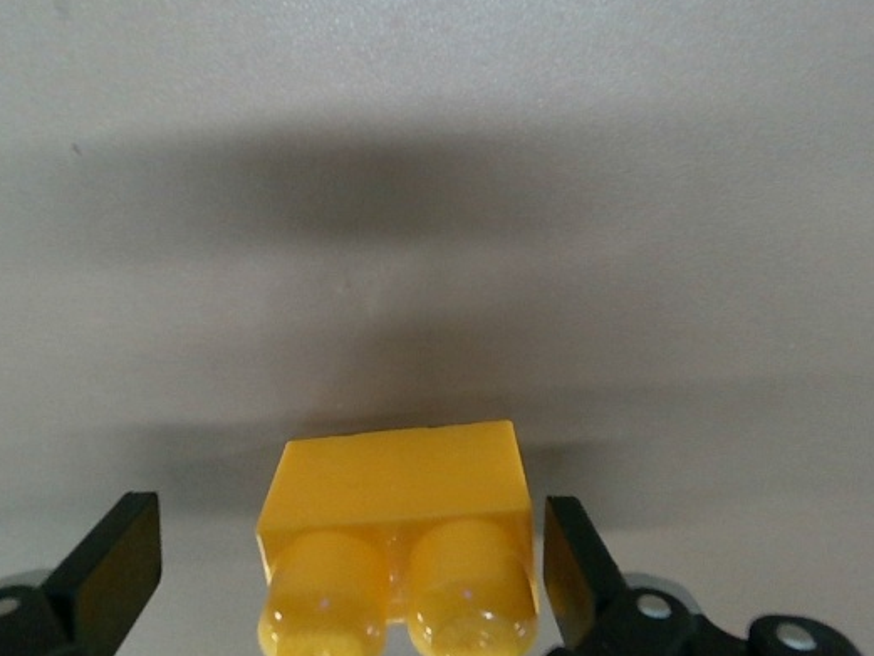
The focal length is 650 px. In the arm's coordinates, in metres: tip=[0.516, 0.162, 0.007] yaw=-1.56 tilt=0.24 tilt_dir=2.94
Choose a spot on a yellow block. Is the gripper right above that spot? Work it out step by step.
Yellow block: at (395, 500)
Spot straight below the gripper: (355, 509)
Offset right in the picture ≈ 0.011 m
Offset up in the picture ≈ 0.012 m
Picture right, in the arm's axes = (cos(yaw), sin(yaw)) = (cos(-1.56), sin(-1.56)) = (0.011, -1.000)
Picture up, in the arm's axes = (-sin(yaw), cos(yaw)) = (1.000, 0.011)
Move = offset right × picture right + offset up × picture up = 0.011 × (0.011, -1.000) + 0.012 × (1.000, 0.011) = (0.012, -0.011) m
Goal = tip + move = (0.516, 0.162) + (0.012, -0.011) = (0.528, 0.151) m
Length of the move = √(0.012² + (-0.011)²) = 0.016 m
Lined up (within 0.02 m)? 0.016 < 0.02, so yes
